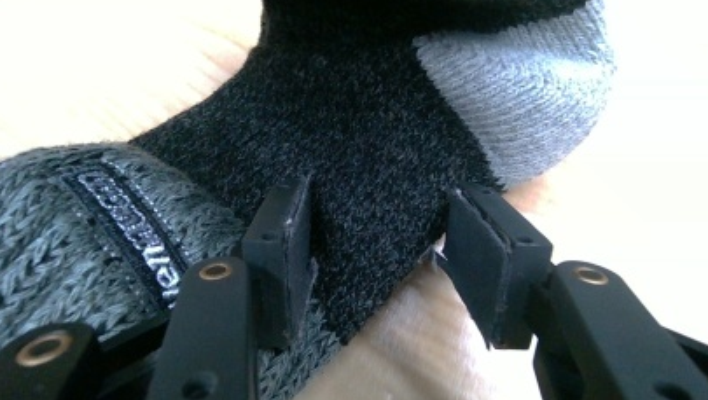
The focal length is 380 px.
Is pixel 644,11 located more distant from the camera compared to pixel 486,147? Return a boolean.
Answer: true
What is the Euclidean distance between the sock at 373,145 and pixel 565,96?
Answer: approximately 59 millimeters
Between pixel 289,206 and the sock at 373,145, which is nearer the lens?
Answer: pixel 289,206
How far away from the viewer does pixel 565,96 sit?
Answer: approximately 111 millimeters
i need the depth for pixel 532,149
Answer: approximately 109 millimeters
